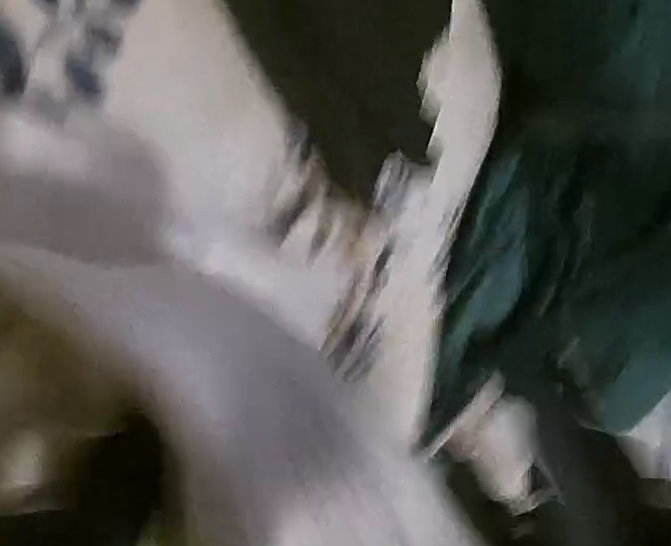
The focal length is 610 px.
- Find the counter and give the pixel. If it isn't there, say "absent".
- absent
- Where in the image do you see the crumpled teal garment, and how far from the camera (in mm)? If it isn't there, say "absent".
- (630, 136), 563 mm
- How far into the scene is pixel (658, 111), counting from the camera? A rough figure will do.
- roughly 571 mm
